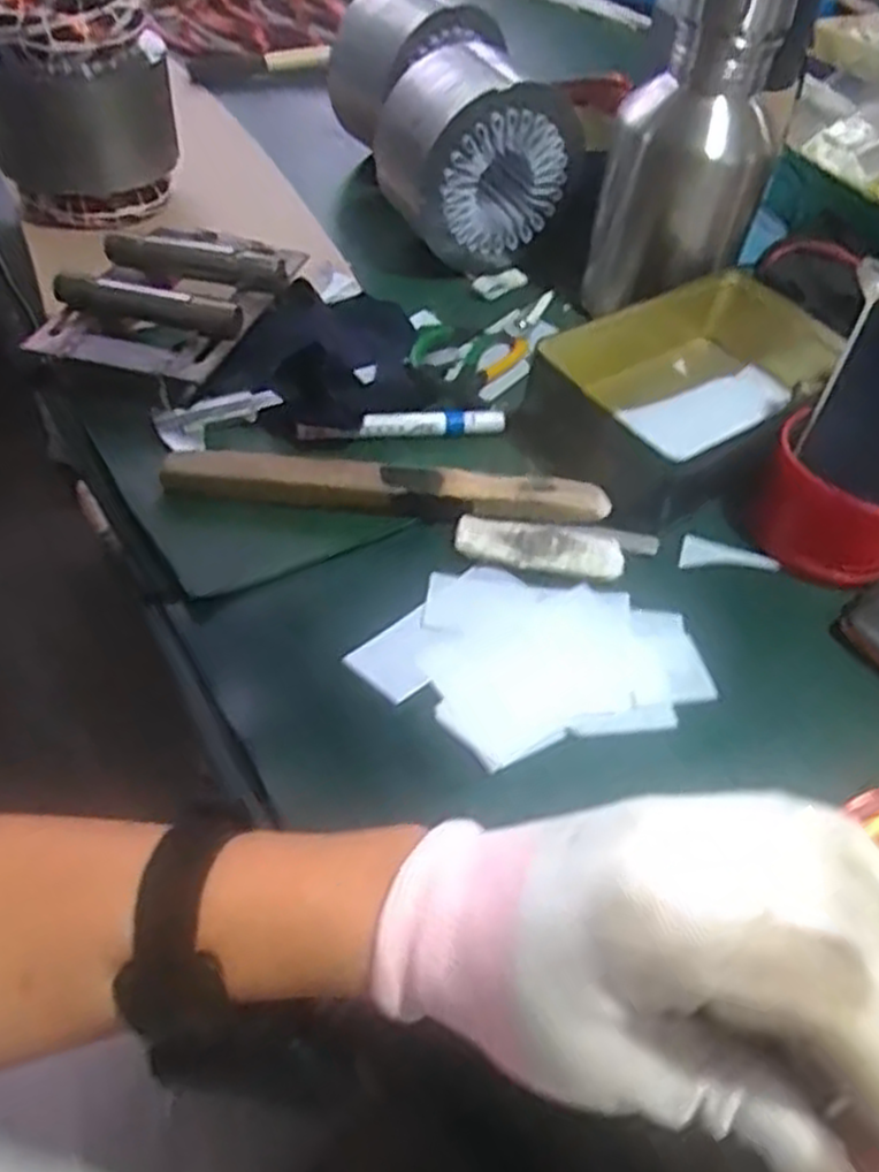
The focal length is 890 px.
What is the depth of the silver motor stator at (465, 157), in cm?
77.2
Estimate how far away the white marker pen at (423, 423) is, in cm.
62.1
